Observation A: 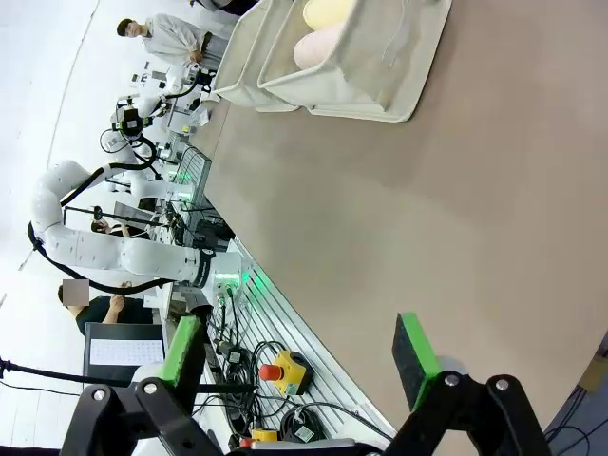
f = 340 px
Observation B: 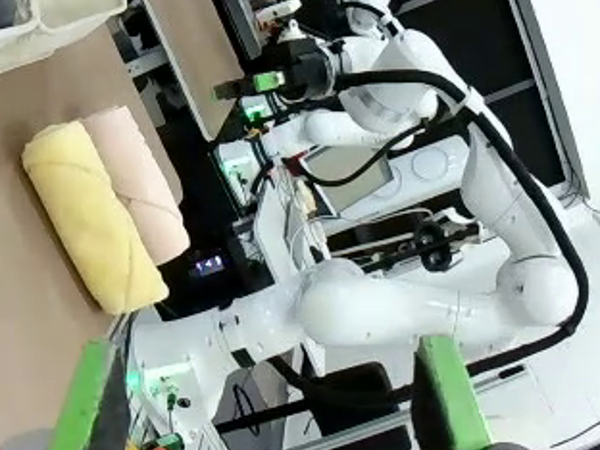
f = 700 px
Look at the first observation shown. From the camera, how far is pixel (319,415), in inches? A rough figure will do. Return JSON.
{"result_in": 26}
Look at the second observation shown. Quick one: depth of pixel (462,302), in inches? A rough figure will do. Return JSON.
{"result_in": 39}
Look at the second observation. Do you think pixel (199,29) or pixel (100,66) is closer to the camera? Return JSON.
{"result": "pixel (100,66)"}
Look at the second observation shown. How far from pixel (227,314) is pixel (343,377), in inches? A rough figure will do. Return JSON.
{"result_in": 58}
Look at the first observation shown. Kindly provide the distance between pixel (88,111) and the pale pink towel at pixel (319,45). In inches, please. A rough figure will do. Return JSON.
{"result_in": 183}
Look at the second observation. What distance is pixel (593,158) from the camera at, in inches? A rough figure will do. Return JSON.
{"result_in": 170}
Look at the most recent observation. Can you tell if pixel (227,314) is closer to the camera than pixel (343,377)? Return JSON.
{"result": true}
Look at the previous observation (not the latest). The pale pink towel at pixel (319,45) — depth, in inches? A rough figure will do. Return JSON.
{"result_in": 19}
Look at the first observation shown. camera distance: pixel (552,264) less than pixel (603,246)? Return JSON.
{"result": false}
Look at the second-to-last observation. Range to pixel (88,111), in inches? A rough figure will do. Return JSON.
{"result_in": 150}
